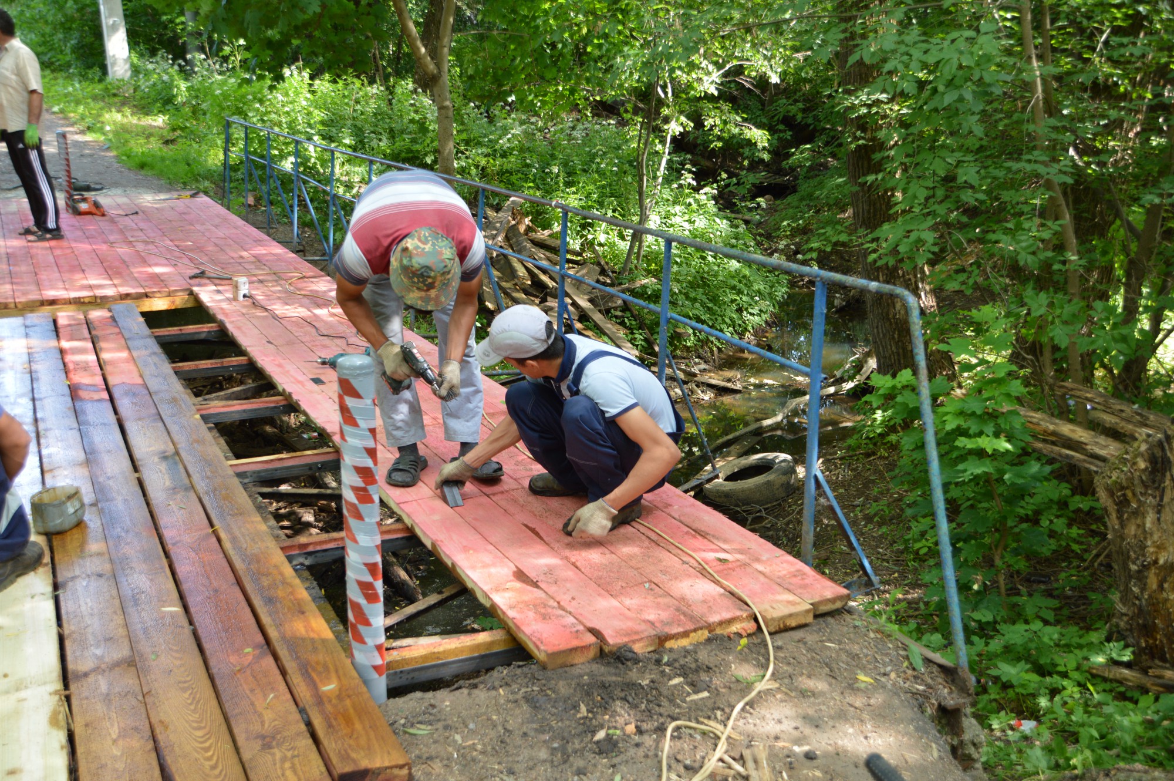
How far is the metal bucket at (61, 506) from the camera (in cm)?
331.2
